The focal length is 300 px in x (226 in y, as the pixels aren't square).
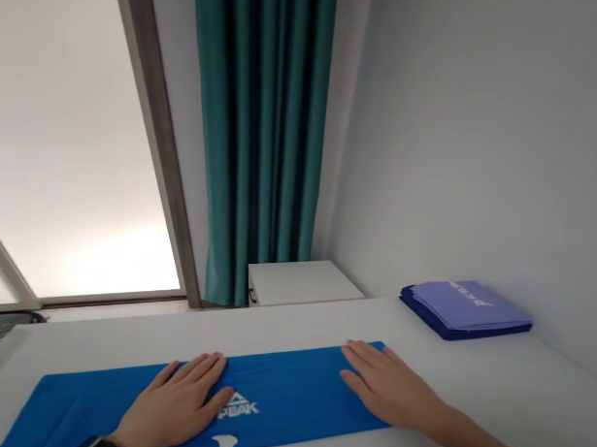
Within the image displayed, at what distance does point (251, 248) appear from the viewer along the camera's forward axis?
4.695 ft

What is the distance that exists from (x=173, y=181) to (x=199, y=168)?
0.145m

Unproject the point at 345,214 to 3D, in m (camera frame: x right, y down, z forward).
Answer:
(0.218, -0.050, 1.459)

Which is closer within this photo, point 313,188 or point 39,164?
point 313,188

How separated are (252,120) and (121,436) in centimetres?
120.0

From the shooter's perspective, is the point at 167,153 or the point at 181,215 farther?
the point at 181,215

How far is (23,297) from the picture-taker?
1.631 metres

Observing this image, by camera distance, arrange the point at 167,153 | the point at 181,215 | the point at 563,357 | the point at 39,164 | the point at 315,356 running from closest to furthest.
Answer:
the point at 315,356 → the point at 563,357 → the point at 167,153 → the point at 181,215 → the point at 39,164

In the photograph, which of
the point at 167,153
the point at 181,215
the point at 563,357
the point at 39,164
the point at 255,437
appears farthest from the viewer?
the point at 39,164

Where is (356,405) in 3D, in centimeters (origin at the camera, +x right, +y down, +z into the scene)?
(7.1, 29.1, 31.8)

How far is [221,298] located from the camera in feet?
5.042

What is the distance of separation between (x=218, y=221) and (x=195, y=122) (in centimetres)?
47.5

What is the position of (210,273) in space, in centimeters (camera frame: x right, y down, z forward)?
(-44.5, 33.2, 149.1)

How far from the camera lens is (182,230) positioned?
57.47 inches

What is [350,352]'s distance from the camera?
0.412 meters

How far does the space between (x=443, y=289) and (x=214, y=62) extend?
3.568ft

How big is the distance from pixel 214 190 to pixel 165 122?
0.347m

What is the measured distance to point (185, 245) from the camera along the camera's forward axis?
4.930 ft

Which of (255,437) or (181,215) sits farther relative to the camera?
(181,215)

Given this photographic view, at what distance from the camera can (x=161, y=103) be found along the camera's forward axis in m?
1.214

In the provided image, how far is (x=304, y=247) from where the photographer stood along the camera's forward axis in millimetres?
1461

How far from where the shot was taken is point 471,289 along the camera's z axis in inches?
24.37

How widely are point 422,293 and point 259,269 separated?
0.987 m
